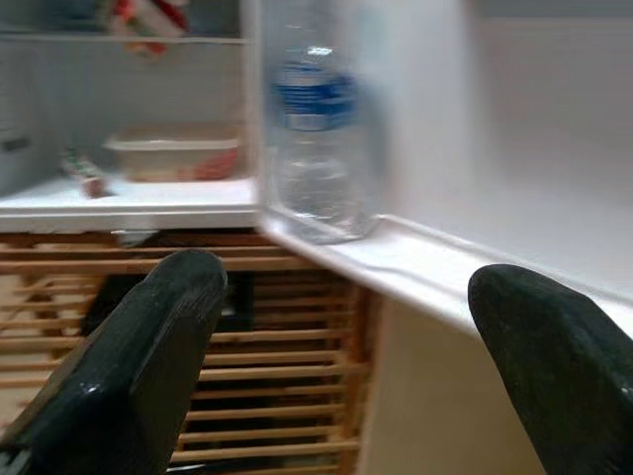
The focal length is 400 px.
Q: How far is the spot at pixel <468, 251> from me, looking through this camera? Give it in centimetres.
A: 33.8 cm
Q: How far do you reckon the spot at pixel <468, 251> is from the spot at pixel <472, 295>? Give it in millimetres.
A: 253 mm
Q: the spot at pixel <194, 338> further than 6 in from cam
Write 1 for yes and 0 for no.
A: 0
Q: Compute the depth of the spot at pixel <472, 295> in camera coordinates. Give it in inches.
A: 4.0 in
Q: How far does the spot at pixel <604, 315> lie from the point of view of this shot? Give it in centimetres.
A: 6.9 cm
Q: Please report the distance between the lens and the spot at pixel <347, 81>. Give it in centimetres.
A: 30.9 cm
